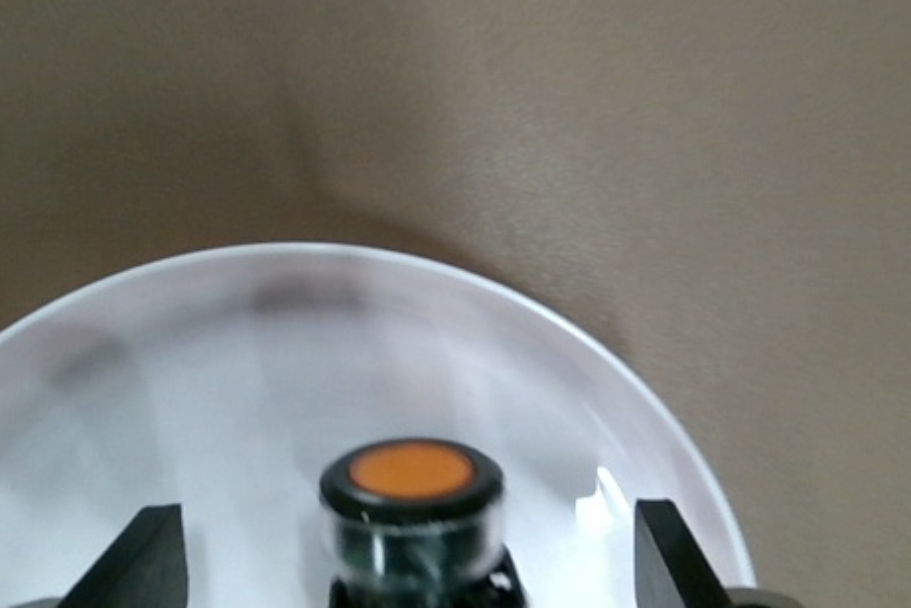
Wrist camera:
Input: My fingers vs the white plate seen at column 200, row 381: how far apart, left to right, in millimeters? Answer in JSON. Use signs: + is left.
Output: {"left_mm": 39}
